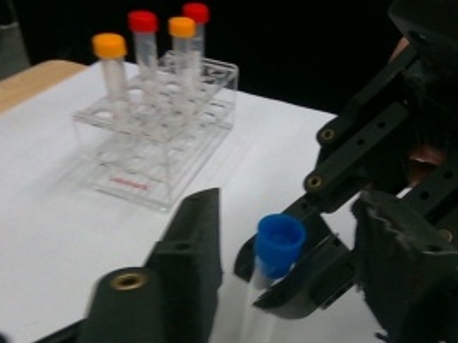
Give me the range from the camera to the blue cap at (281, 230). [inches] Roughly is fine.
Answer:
5
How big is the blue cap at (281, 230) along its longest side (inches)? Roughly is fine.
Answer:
1
